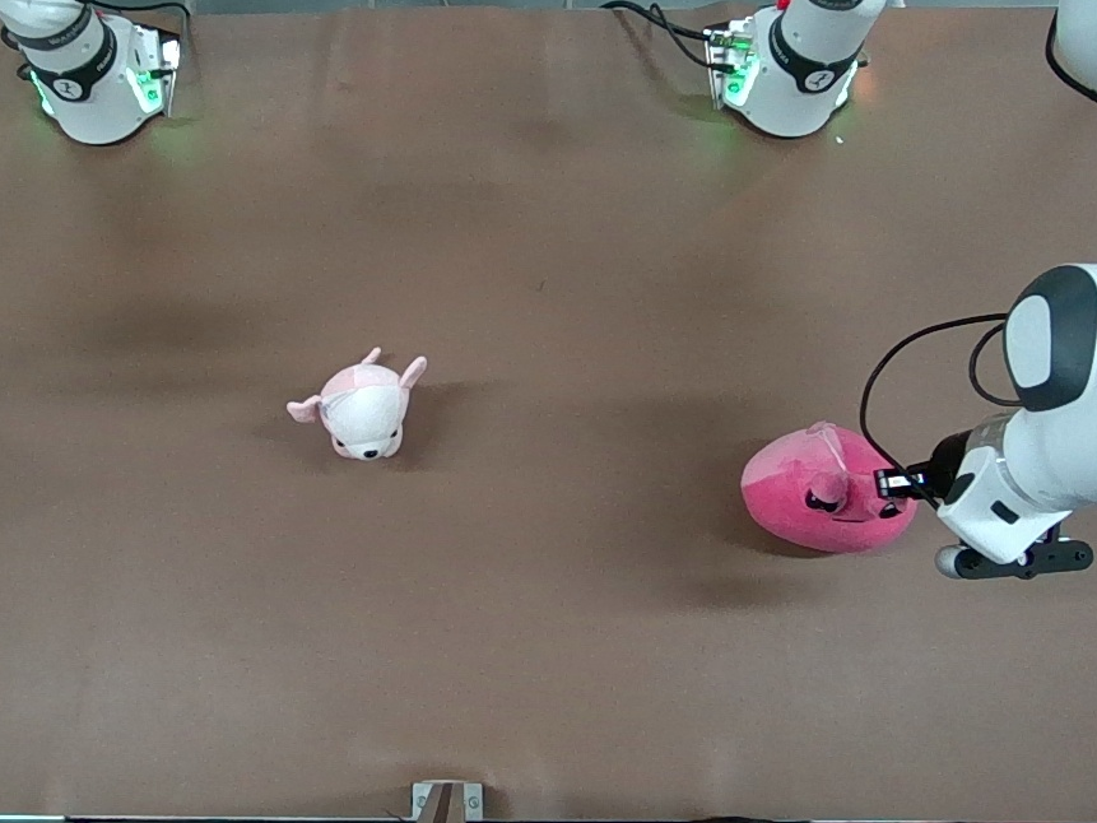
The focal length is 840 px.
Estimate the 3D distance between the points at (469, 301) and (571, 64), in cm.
44.8
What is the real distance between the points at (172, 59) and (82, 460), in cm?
66.9
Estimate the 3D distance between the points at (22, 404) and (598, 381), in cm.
78.8
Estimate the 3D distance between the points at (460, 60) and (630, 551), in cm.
80.2
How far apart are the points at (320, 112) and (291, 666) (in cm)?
81.4
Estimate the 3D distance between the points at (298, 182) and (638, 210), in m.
0.509
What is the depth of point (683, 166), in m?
1.266
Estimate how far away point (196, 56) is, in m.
1.350
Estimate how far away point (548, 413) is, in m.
1.128
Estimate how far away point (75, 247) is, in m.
1.234
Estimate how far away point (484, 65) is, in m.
1.324
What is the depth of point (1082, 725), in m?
0.976
